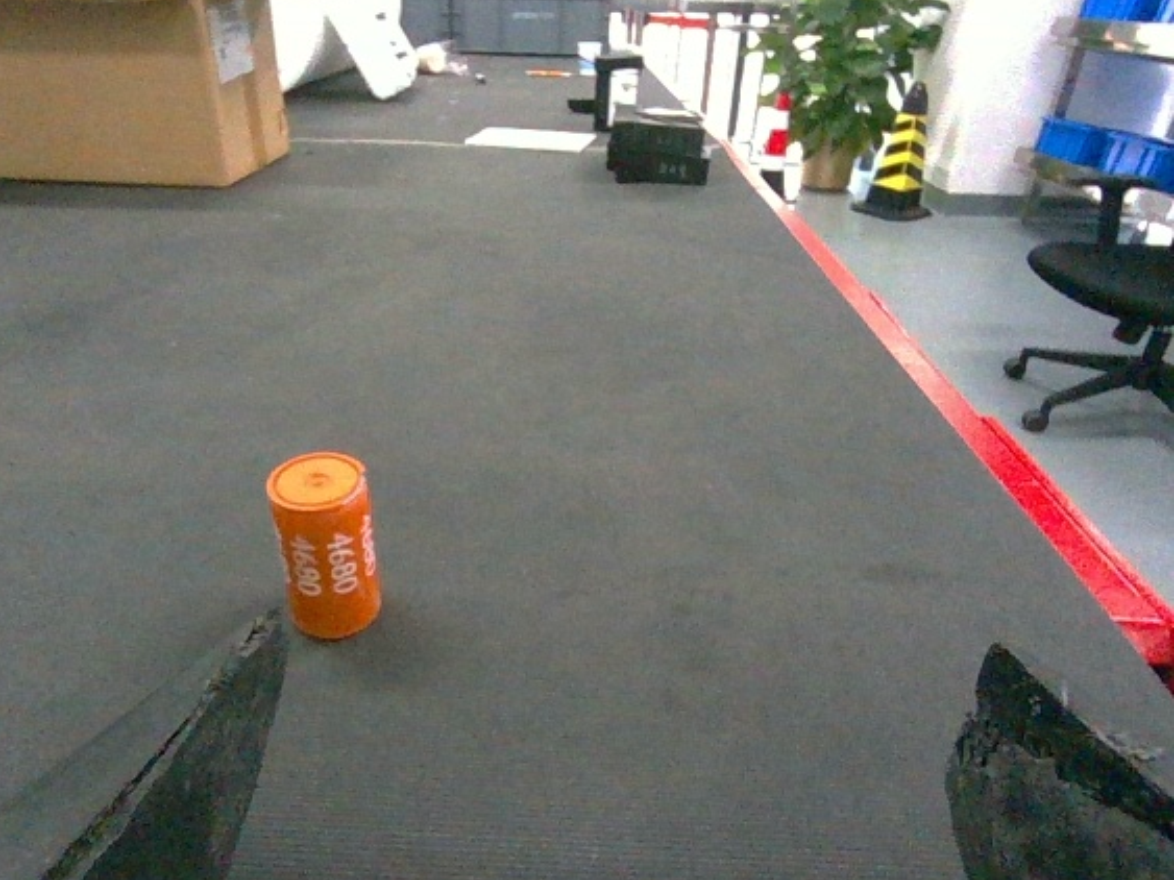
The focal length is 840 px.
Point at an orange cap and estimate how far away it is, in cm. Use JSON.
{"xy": [324, 543], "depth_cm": 37.8}
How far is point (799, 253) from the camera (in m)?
0.983
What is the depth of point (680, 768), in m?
0.354
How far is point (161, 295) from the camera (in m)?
0.825
